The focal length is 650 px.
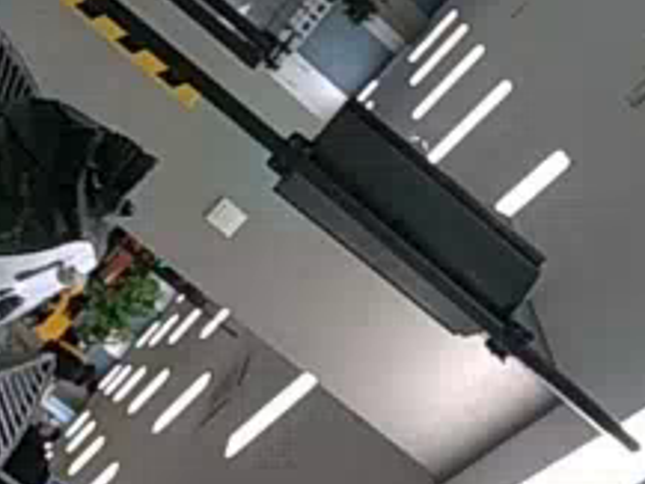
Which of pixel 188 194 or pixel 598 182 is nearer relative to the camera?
pixel 188 194

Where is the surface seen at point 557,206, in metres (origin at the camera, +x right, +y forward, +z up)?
(1.351, 3.876, 0.206)

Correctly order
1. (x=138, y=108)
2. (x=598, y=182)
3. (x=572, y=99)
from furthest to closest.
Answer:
(x=572, y=99) > (x=598, y=182) > (x=138, y=108)

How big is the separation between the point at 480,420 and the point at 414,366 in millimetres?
371

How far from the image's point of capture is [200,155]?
7.777ft

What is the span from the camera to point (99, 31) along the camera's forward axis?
220.8cm

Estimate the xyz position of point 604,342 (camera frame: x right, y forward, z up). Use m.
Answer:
(1.153, 2.750, -0.418)

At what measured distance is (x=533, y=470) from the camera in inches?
99.24

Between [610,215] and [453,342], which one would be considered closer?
[453,342]

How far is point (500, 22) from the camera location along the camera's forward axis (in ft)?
26.785

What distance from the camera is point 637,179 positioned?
338.6 cm

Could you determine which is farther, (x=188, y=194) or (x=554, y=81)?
(x=554, y=81)

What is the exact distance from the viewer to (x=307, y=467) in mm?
4046

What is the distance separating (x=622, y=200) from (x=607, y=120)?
931mm

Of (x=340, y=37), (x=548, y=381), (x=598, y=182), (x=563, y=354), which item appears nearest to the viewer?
(x=548, y=381)

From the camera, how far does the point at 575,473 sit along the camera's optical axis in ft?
7.683

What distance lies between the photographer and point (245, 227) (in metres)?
2.471

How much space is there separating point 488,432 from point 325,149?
164.4cm

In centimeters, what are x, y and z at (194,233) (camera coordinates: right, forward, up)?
(-50.6, 249.7, 3.5)

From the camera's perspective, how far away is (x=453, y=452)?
9.166ft

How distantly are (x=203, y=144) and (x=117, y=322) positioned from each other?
338.73 inches

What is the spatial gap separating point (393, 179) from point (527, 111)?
4.026 meters

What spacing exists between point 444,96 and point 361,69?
4.369 meters
